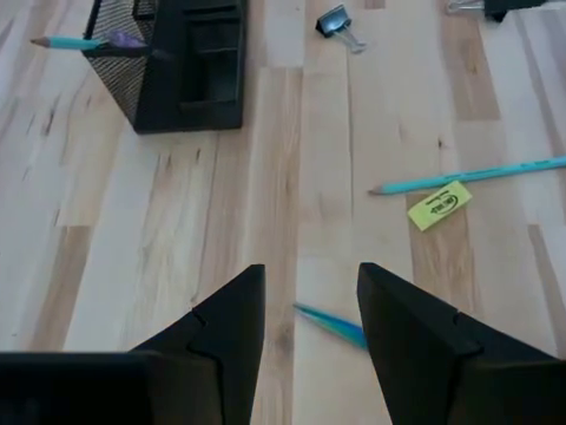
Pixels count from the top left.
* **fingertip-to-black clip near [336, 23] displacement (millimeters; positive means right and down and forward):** (+48, -110, +346)
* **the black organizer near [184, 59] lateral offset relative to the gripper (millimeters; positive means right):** -98
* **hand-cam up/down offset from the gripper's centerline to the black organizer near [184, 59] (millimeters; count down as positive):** -71
